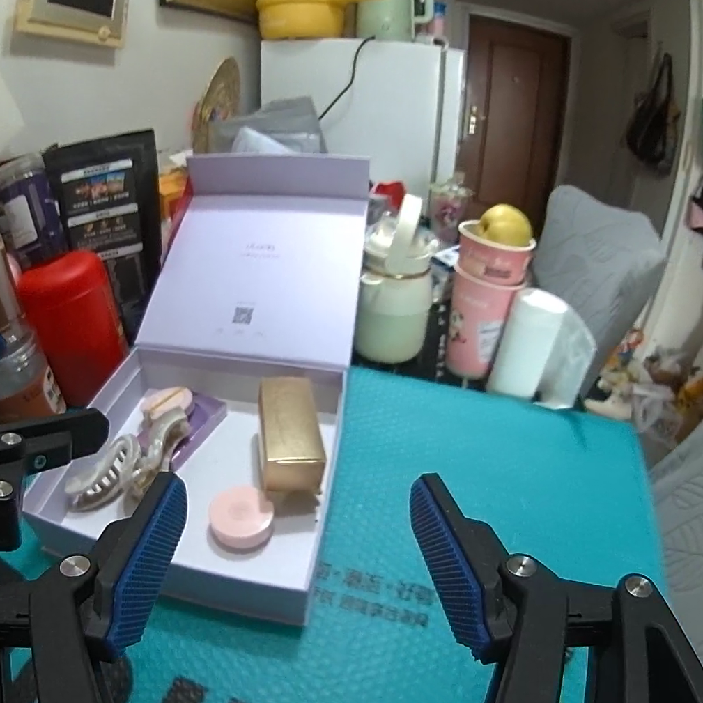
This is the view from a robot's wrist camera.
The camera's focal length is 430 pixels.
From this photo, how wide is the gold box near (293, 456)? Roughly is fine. 5cm
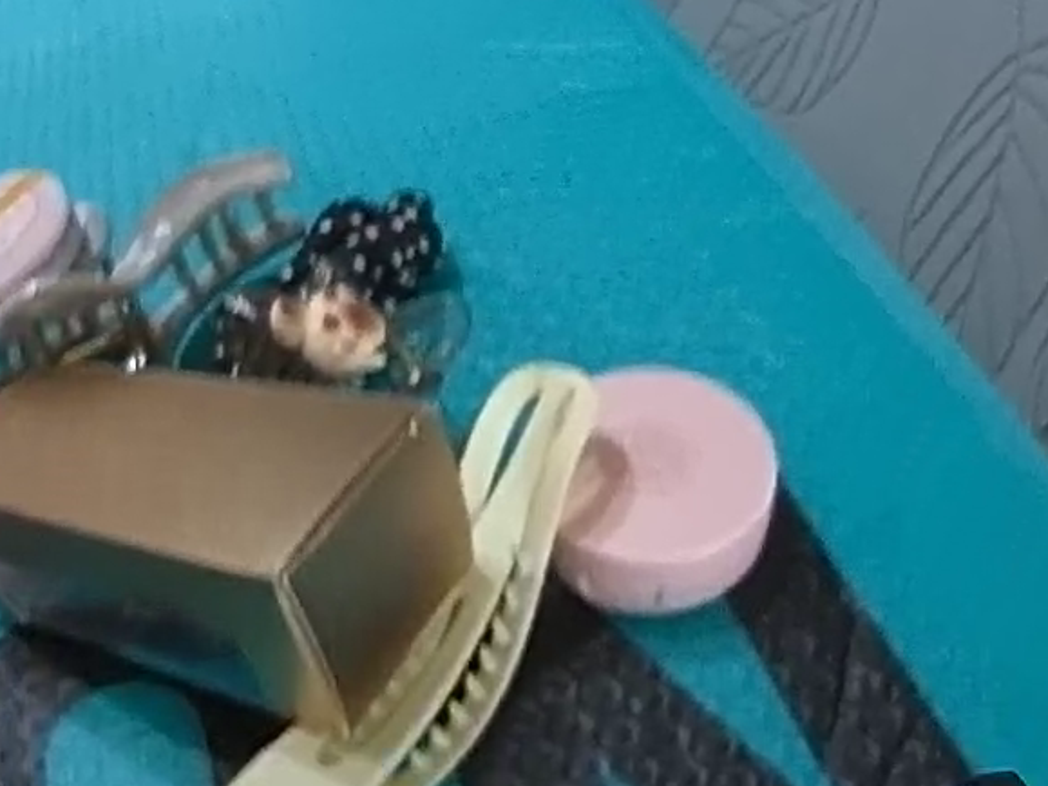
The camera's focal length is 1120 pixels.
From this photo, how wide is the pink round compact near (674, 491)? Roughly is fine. 4cm
